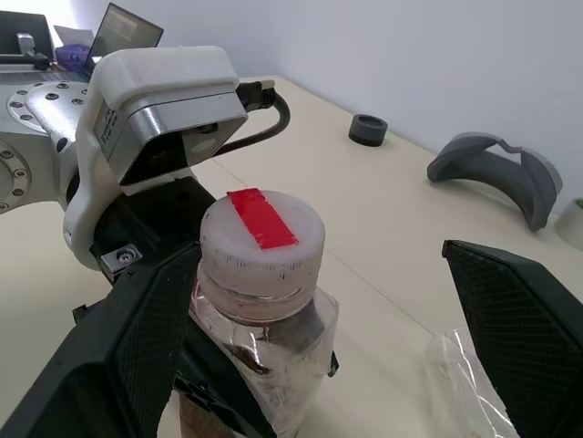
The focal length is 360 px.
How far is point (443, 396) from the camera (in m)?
0.272
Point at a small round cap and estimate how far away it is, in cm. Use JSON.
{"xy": [367, 128], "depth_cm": 63.7}
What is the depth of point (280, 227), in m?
0.107
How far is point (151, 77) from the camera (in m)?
0.101
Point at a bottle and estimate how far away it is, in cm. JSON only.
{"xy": [260, 305], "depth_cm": 10.5}
